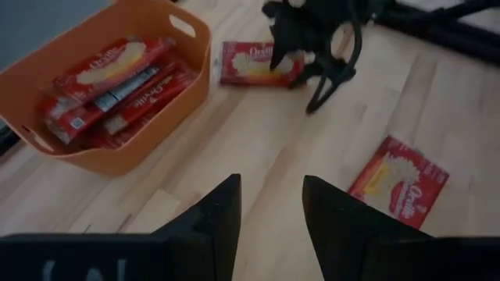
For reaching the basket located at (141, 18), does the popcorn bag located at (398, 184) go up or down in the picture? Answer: up
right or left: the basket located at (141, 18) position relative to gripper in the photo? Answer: left
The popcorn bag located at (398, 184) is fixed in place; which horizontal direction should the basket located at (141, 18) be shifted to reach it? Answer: right
